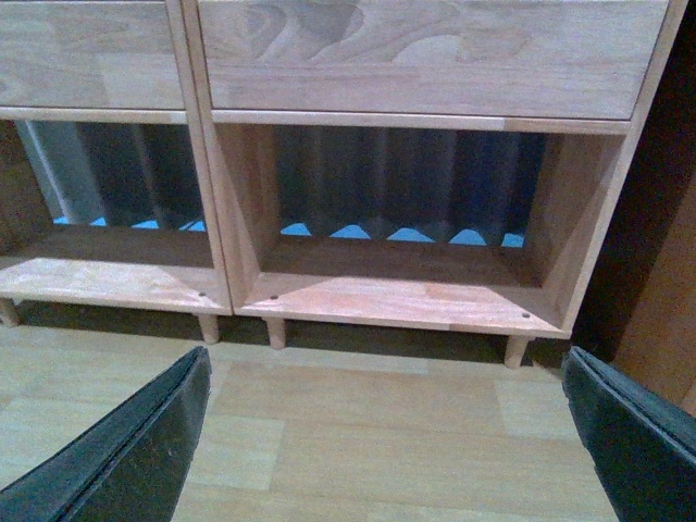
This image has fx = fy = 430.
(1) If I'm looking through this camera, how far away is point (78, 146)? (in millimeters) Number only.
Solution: 974
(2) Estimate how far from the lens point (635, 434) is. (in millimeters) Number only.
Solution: 78
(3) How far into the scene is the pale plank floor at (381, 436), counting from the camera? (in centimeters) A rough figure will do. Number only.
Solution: 71
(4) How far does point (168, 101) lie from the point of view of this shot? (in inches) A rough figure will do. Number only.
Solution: 23
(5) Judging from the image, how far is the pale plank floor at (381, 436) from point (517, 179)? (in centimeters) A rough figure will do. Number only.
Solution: 58
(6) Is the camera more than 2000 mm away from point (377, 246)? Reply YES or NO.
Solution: NO
